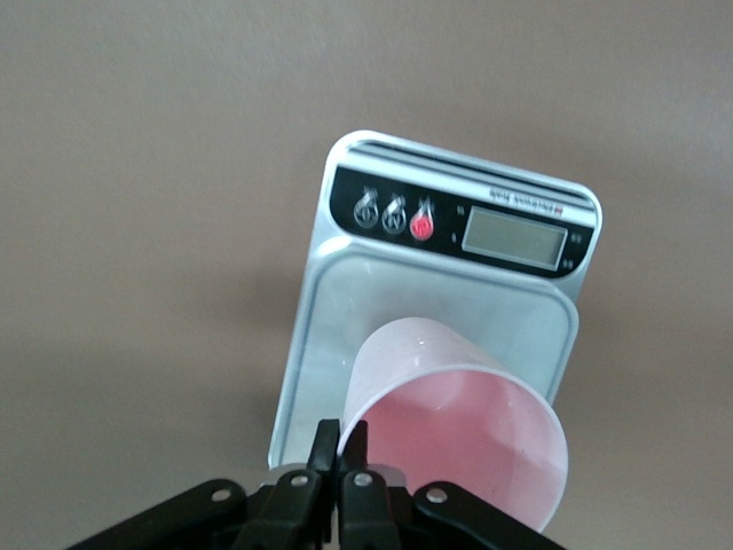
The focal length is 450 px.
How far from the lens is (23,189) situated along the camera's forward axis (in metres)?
0.225

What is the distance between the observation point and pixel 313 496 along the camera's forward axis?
111mm

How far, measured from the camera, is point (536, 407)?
14.5 cm

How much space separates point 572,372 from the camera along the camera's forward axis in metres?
0.272

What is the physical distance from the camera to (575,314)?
0.225m

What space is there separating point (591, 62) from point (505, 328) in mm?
145

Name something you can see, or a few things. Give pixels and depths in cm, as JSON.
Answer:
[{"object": "thin cup wall", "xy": [459, 425], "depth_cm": 20.2}, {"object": "scale", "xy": [441, 299], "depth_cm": 22.1}]

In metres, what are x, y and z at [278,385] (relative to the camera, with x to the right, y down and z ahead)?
(-0.054, 0.062, 0.262)

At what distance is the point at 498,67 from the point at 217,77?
0.142 meters

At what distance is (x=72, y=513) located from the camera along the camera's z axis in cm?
27.5

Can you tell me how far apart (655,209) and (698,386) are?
0.123 meters

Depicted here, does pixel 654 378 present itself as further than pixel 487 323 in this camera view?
Yes

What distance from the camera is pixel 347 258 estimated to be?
0.702 ft

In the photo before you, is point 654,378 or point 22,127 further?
point 654,378

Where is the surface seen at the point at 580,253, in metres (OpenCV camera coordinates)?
(0.110, -0.014, 0.232)

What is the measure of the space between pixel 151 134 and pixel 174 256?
63 mm

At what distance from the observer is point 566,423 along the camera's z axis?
28.1 centimetres

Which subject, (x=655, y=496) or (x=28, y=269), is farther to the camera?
(x=655, y=496)
